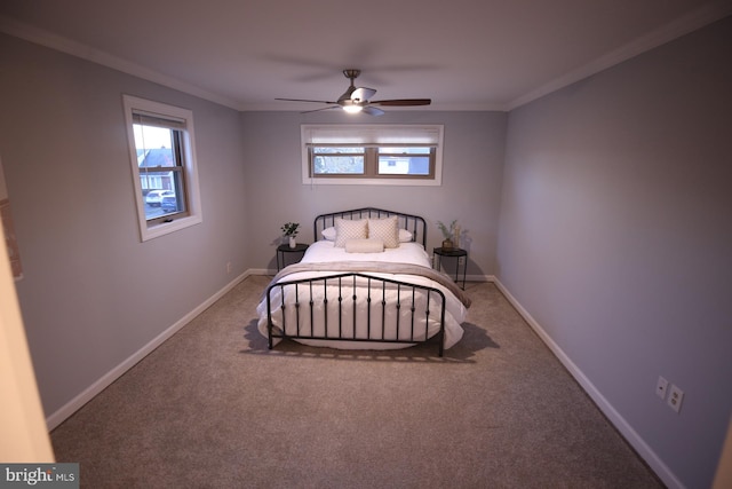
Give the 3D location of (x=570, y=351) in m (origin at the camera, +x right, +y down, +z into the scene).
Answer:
(1.67, 0.87, 2.98)

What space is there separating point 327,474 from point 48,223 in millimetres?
2230

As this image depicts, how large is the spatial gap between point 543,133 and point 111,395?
4289 mm

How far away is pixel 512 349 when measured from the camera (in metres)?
3.30

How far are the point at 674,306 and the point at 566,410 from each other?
102cm

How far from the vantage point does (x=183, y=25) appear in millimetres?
2018

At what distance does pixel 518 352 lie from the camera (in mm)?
3260

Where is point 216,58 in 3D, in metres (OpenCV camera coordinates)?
(-1.09, -1.36, 2.67)

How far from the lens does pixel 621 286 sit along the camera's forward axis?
2.36 meters

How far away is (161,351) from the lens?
321 centimetres

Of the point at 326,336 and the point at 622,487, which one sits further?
the point at 326,336

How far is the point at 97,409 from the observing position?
2459mm

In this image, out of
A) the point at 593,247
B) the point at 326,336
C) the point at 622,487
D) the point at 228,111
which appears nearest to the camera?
the point at 622,487

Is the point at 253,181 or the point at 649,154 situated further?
the point at 253,181

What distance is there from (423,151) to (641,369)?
3.49 m

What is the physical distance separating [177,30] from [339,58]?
3.38 ft

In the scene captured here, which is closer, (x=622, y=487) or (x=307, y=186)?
(x=622, y=487)

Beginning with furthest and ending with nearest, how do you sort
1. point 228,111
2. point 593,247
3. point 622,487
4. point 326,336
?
point 228,111, point 326,336, point 593,247, point 622,487

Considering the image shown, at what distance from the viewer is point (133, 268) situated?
297cm

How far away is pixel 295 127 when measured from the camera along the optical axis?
489 cm

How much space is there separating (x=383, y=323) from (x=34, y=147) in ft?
8.67

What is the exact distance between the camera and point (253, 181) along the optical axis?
509 centimetres

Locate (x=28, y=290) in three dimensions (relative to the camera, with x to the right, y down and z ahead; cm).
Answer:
(-197, 27, 212)
